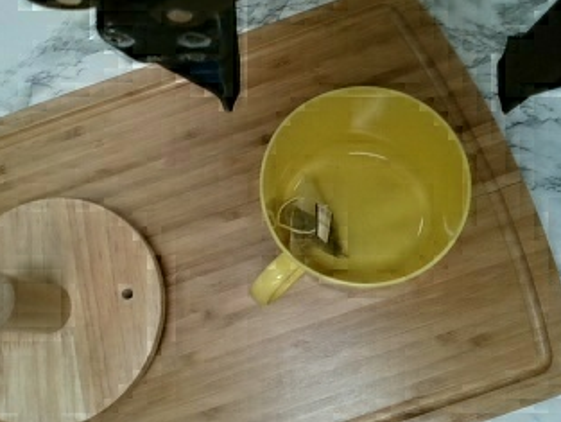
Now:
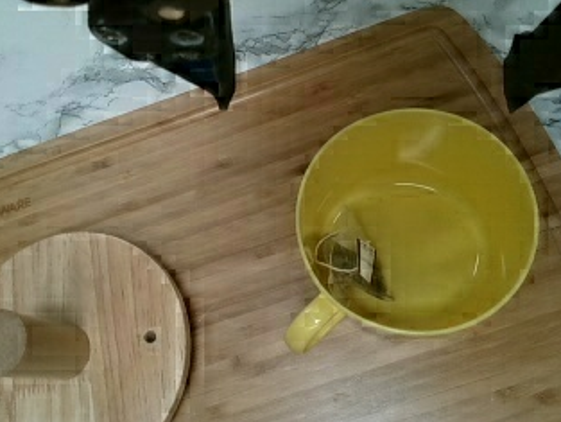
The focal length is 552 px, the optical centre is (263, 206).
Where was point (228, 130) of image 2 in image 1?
[195, 101]
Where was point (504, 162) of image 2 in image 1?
[444, 134]
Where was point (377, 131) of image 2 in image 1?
[333, 106]
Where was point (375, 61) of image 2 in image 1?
[334, 36]
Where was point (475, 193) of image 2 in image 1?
[421, 161]
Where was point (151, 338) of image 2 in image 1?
[128, 295]
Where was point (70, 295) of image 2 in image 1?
[50, 256]
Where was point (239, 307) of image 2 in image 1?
[208, 266]
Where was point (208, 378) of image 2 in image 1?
[181, 329]
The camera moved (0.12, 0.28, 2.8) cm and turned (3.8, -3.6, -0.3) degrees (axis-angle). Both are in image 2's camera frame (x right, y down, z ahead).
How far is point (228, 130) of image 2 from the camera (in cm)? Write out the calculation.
Same point in image 1: (195, 101)
Lens distortion: small
Without the rotation = (195, 101) rotated by (-3.8, 3.6, 0.3) degrees = (231, 139)
Parallax in y = 139 − 130 = 9 px, too small to triangulate
Estimated depth ≈ 37.5 cm
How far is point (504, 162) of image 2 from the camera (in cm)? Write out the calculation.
Same point in image 1: (444, 134)
Lens distortion: small
Without the rotation = (444, 134) rotated by (-3.8, 3.6, 0.3) degrees = (482, 171)
Parallax in x = 482 − 504 = -22 px
Pixels from centre = 482 − 263 = 219 px
Depth = (focal length × move right − pixels from centre × move ahead) ÷ parallax = (552 × 0.12 − 219 × 2.8) ÷ (-22) = (66.24 − 613.2) ÷ (-22) = -546.96 ÷ (-22) = 24.9 cm
